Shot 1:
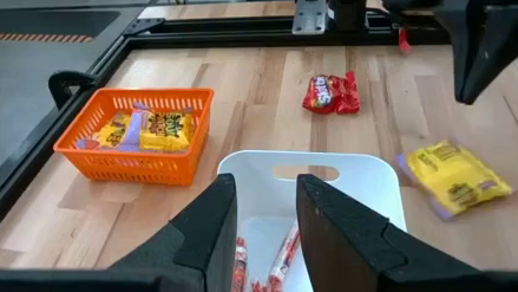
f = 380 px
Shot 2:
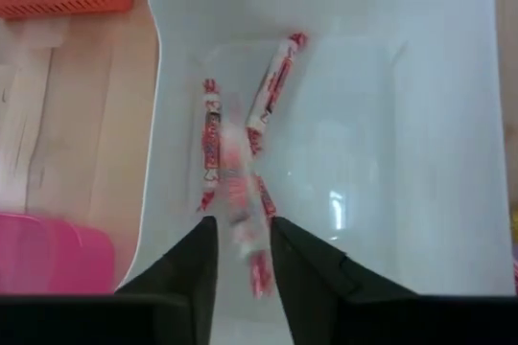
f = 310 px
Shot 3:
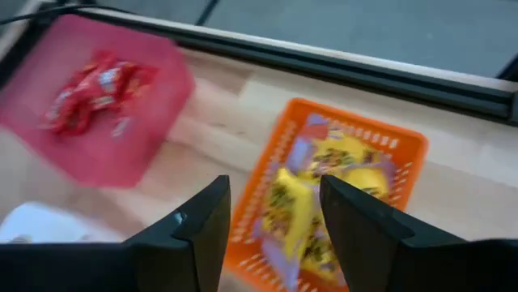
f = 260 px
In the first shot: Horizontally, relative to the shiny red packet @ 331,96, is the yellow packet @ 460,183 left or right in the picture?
right
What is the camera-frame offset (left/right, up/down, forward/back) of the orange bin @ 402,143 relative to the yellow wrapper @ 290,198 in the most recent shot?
right: 8.6 centimetres, up: 4.1 centimetres and forward: 0.6 centimetres
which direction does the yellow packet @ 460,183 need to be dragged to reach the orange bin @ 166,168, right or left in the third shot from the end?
left
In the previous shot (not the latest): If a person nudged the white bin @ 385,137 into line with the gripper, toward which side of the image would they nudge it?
left
